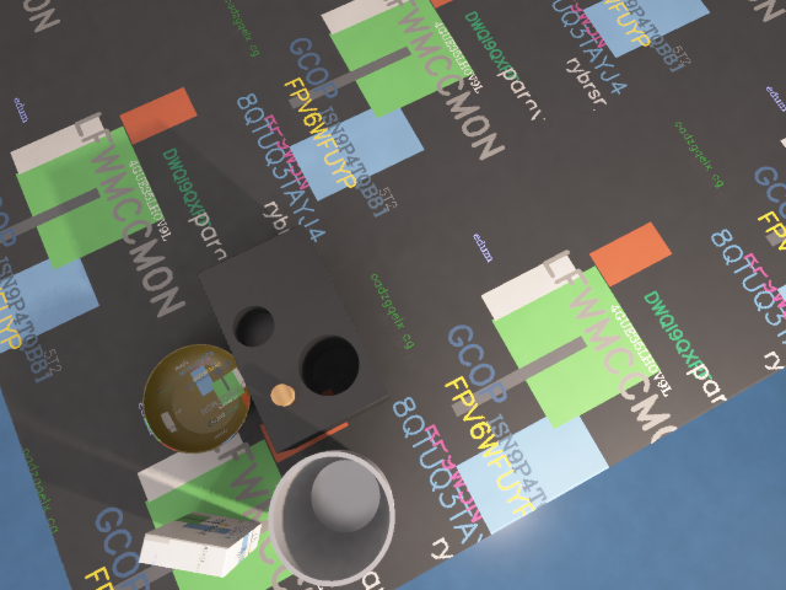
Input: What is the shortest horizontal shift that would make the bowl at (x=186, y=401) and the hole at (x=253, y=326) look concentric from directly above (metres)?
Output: 0.072
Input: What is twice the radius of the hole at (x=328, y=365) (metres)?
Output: 0.043
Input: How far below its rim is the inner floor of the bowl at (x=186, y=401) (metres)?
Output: 0.020
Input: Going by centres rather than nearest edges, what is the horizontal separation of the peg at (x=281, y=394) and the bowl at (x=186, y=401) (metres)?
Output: 0.078
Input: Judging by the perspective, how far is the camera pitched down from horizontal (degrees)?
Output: 77
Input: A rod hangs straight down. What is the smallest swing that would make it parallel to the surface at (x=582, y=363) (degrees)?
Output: 90
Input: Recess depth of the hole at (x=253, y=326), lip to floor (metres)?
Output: 0.026
